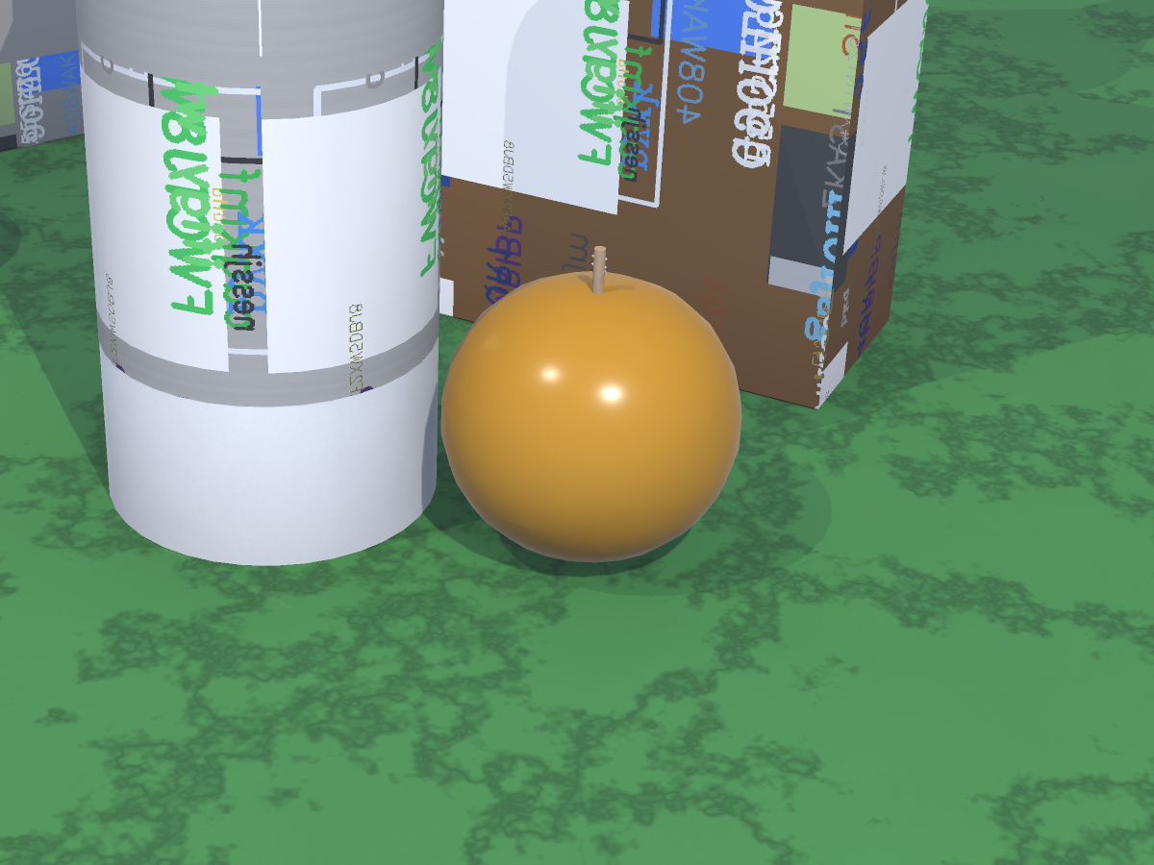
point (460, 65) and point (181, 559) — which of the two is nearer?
point (181, 559)

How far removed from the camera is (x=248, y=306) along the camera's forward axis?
0.463 metres

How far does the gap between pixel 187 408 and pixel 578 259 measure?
0.444 ft

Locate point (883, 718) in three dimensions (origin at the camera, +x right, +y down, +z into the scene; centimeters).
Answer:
(6.2, 5.8, 45.6)

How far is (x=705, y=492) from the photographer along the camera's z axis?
18.97 inches

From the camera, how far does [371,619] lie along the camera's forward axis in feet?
1.569

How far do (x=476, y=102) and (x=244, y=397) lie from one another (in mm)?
130

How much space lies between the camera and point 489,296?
59.4 cm

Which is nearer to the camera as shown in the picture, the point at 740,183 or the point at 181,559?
the point at 181,559

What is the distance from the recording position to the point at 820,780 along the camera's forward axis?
437 millimetres

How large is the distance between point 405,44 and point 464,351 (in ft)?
0.228

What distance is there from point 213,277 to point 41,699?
0.092 meters

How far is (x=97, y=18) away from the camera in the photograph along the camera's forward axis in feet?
1.466

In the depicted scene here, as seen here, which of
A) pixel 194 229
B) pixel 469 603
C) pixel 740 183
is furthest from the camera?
pixel 740 183

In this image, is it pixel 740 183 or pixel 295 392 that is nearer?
pixel 295 392

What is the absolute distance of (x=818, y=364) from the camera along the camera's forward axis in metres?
0.560

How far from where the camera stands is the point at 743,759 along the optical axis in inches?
17.40

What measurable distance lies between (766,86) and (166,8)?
0.159 metres

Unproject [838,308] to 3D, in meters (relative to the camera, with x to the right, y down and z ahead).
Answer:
(0.065, -0.031, 0.560)

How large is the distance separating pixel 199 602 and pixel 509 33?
0.549 feet

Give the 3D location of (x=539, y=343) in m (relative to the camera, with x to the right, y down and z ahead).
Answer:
(-0.008, -0.019, 0.470)

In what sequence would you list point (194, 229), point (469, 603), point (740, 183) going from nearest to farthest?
1. point (194, 229)
2. point (469, 603)
3. point (740, 183)

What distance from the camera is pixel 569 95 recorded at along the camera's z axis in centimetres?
55.7
